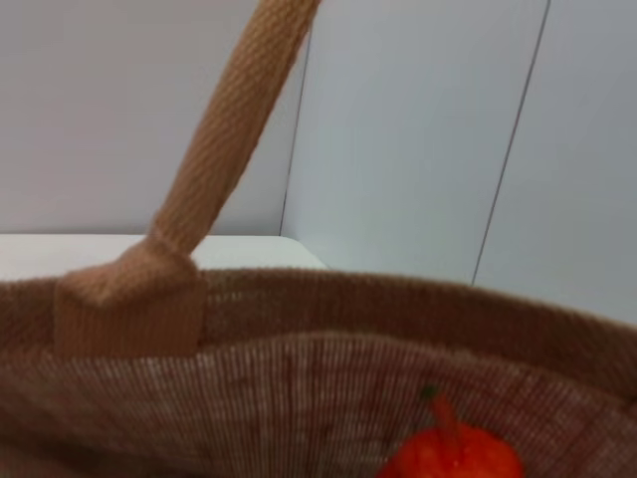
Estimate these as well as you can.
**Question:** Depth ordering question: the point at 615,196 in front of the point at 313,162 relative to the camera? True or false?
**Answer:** True

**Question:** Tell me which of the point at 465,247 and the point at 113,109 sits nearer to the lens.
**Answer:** The point at 465,247

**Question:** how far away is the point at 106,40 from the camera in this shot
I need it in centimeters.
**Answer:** ~70.4 centimetres

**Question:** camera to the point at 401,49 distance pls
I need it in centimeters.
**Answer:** ~64.1 centimetres

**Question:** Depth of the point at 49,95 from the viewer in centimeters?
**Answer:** ~70.2 centimetres

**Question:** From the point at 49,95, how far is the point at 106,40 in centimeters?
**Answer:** ~9.2 centimetres

